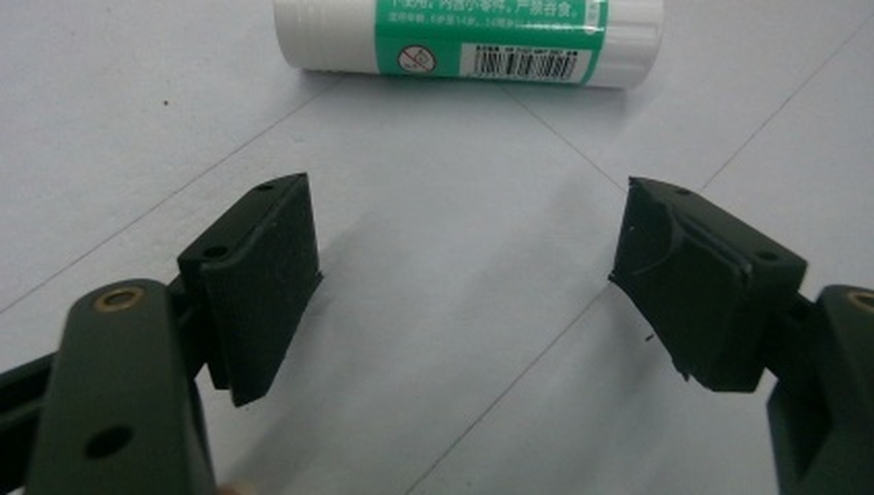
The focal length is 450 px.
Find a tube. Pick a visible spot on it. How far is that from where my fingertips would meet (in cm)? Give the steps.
Where the fingertips would meet: at (457, 228), depth ≈ 10.8 cm
Tube: at (468, 42), depth ≈ 11.2 cm
Forward = object depth - fingertip depth = 11.2 - 10.8 = 0.4 cm
Right of the fingertips ≈ 0.3 cm
Down from the fingertips ≈ -4.7 cm
Total distance = sqrt(forward^2 + right^2 + down^2) = sqrt(0.4^2 + 0.3^2 + (-4.7)^2) = 4.7 cm
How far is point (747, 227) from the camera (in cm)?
7.5
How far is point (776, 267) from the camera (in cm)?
6.5
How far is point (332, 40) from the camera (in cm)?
11.5
